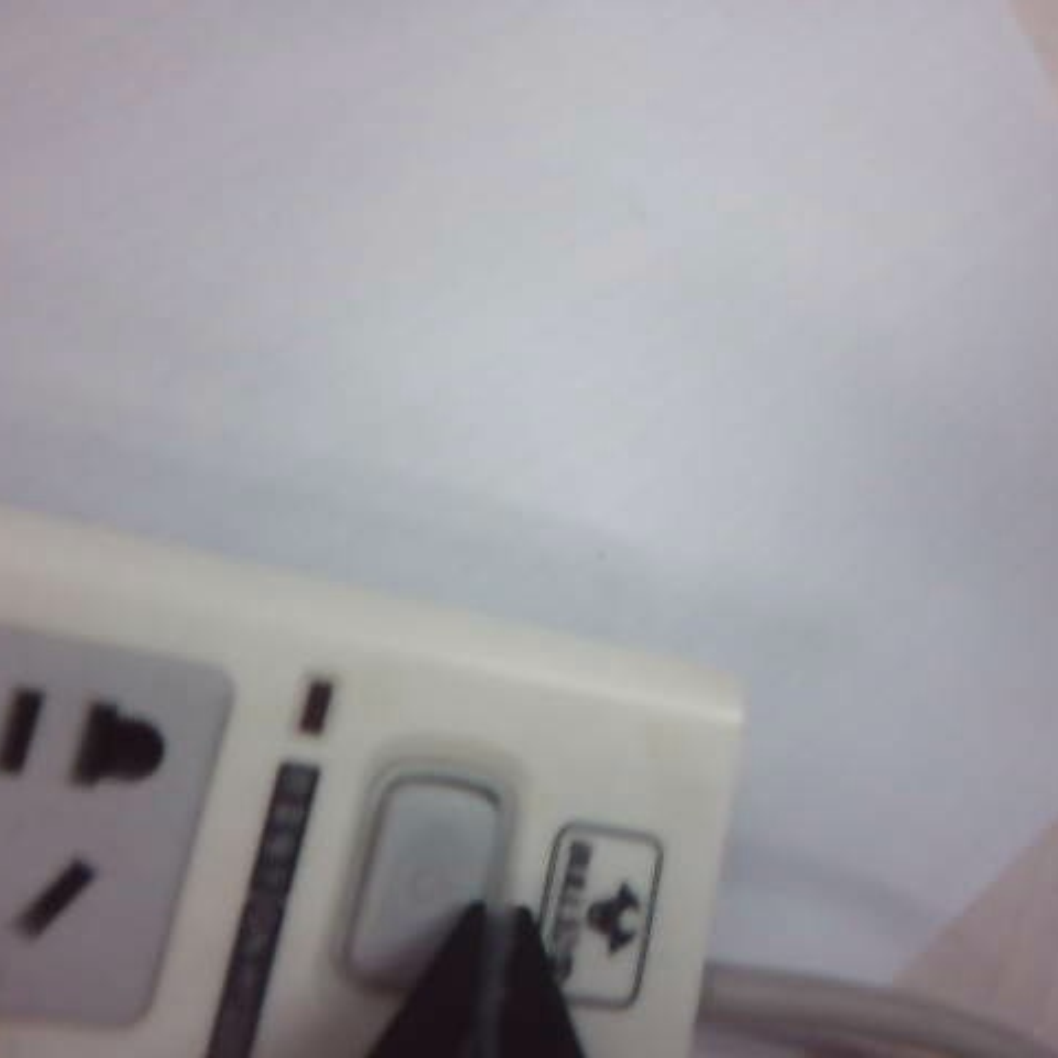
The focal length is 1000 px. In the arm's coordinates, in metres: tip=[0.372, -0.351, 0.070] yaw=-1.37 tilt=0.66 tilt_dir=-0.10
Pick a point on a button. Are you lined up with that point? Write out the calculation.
Button: at (426, 862)
Where the gripper would land if lowered straight down: (496, 932)
Error right in the picture ≈ -0.007 m
Error up in the picture ≈ 0.006 m
Picture right, in the arm's axes = (cos(yaw), sin(yaw)) = (cos(-1.37), sin(-1.37)) = (0.199, -0.980)
Picture up, in the arm's axes = (-sin(yaw), cos(yaw)) = (0.980, 0.199)
Move = error right · picture right + error up · picture up = -0.007 · (0.199, -0.980) + 0.006 · (0.980, 0.199) = (0.004, 0.008) m
Goal = tip + move = (0.372, -0.351) + (0.004, 0.008) = (0.376, -0.343) m
Length of the move = √(0.004² + 0.008²) = 0.009 m
Lined up (within 0.02 m)? 0.009 < 0.02, so yes
